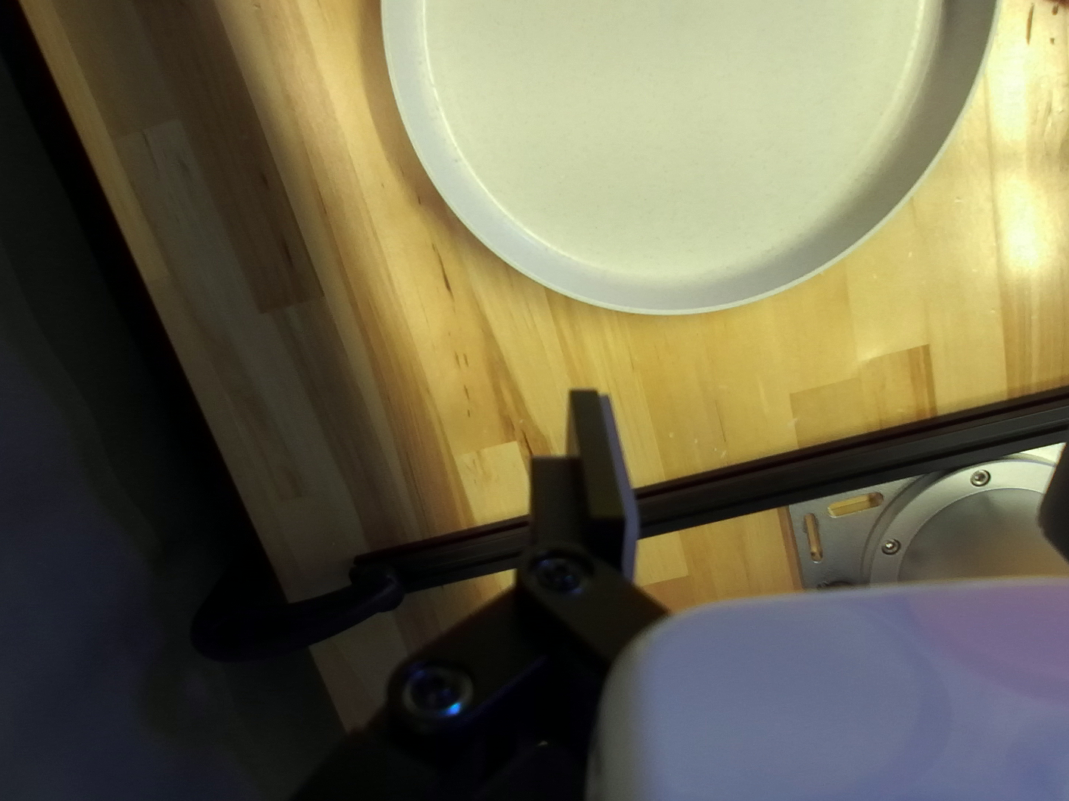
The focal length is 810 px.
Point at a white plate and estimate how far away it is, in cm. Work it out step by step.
Location: (674, 144)
Edges: (419, 155), (936, 155)
Size in the image = 936 - 419 = 517 px
Physical size ≈ 22.5 cm
Depth = focal length · physical size / size in the image = 810 · 22.5 / 517 = 35.3 cm
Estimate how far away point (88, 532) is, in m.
0.429
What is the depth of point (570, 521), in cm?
12.0
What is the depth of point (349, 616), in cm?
42.9
